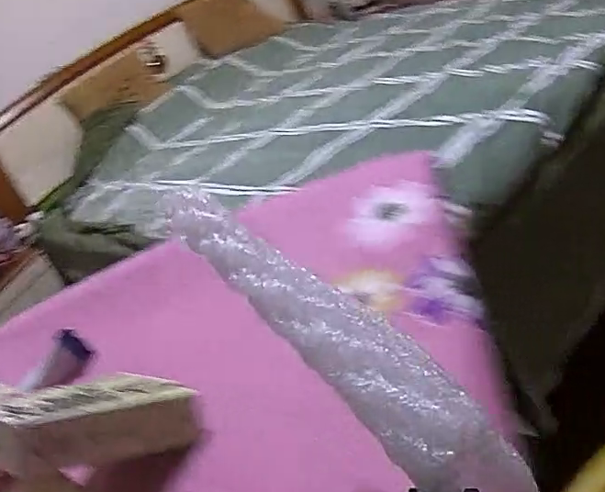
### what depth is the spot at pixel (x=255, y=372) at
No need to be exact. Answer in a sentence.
The spot at pixel (x=255, y=372) is at a depth of 35 centimetres.

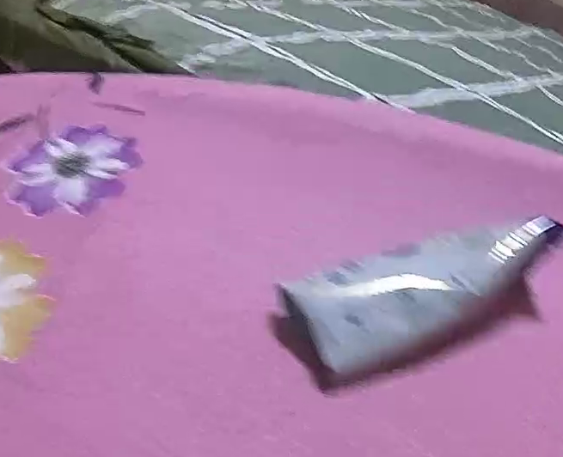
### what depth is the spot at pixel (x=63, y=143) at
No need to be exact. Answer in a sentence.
The spot at pixel (x=63, y=143) is at a depth of 25 centimetres.

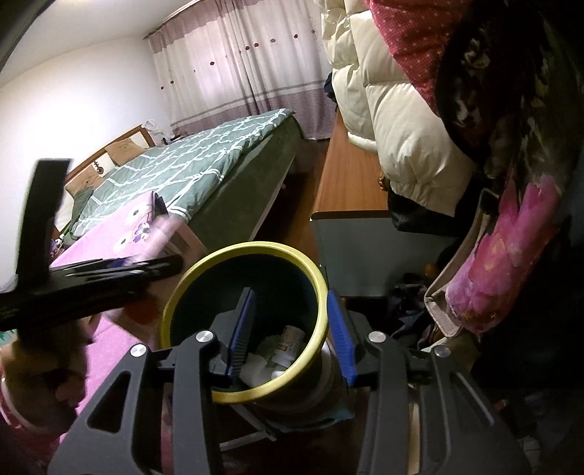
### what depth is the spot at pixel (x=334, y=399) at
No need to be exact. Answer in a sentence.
The spot at pixel (x=334, y=399) is at a depth of 43 centimetres.

